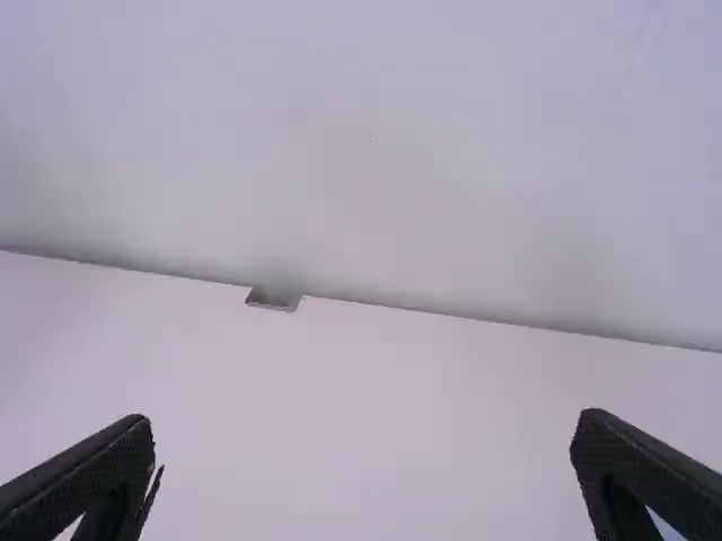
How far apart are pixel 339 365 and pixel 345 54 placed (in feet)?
0.98

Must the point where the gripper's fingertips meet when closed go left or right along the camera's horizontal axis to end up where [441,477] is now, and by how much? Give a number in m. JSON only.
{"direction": "right", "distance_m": 0.067}

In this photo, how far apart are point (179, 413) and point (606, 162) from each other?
17.97 inches

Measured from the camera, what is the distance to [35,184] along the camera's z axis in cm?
56.1

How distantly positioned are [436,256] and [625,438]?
1.390ft

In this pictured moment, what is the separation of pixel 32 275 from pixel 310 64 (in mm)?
477

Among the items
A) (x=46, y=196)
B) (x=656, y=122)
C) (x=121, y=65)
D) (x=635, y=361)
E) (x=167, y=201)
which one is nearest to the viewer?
(x=656, y=122)

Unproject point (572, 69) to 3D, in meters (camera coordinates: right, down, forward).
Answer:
(0.166, -0.163, 0.346)

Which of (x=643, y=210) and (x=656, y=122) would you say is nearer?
(x=656, y=122)

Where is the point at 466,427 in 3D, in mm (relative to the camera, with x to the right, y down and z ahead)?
(97, 141, 410)

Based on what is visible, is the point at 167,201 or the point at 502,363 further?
the point at 167,201

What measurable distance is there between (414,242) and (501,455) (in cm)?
23.0

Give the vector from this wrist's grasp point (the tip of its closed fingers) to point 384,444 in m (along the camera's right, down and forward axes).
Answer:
(0.019, 0.118, 0.303)

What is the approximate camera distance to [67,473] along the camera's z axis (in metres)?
0.07

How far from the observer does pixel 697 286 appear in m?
0.45

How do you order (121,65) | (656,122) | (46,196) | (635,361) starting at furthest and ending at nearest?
(46,196)
(635,361)
(121,65)
(656,122)

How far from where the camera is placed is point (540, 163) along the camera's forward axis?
15.78 inches

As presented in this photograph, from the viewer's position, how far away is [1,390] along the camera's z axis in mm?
445

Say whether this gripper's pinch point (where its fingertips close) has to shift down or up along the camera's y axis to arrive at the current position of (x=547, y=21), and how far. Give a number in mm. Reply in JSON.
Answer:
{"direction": "up", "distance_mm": 225}

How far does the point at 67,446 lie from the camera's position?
398mm

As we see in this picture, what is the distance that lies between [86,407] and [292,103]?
1.171ft

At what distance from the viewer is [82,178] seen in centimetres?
53.6

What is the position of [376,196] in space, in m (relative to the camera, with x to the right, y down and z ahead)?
(0.014, -0.083, 0.463)

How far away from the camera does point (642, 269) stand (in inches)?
17.68

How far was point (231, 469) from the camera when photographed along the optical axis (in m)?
0.38

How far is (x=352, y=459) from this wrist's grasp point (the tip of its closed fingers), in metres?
0.32

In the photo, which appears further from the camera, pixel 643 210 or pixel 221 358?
pixel 221 358
